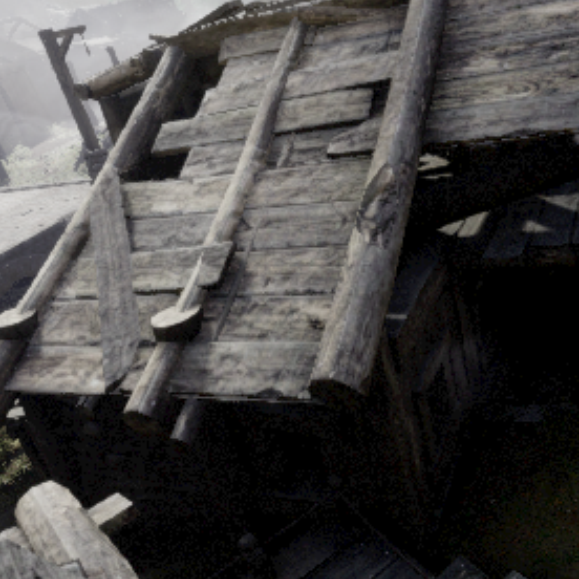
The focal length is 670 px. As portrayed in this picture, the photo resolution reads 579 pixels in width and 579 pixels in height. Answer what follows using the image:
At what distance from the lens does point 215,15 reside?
12.3 meters

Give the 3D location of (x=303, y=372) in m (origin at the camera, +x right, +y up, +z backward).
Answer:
(0.18, -0.79, -6.58)

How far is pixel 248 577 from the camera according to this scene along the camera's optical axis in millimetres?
7766

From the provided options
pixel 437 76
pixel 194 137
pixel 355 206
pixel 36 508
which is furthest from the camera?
pixel 194 137

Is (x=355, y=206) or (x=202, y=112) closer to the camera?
(x=355, y=206)

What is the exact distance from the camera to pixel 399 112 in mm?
7531

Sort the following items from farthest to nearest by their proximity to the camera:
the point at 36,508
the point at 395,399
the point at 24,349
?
the point at 24,349
the point at 395,399
the point at 36,508

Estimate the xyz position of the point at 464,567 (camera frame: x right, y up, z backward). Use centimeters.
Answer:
(192, -299, -714)

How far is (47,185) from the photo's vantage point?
24.7 meters

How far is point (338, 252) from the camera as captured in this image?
7.25 m

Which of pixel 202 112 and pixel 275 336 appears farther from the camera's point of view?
pixel 202 112

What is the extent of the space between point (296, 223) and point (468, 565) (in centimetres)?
423

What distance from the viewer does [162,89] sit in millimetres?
10983

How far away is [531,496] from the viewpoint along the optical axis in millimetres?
7971

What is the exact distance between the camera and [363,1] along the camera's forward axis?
9.49 metres

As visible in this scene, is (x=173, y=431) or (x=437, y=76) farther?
(x=437, y=76)

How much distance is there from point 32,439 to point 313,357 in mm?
4942

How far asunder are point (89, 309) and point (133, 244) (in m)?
0.99

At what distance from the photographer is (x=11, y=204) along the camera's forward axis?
23.7 m

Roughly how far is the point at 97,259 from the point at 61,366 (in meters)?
1.41

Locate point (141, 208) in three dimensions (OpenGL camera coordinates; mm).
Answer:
(-1889, 1103, -9410)

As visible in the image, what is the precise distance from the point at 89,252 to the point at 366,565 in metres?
5.27

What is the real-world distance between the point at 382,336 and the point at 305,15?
18.5ft
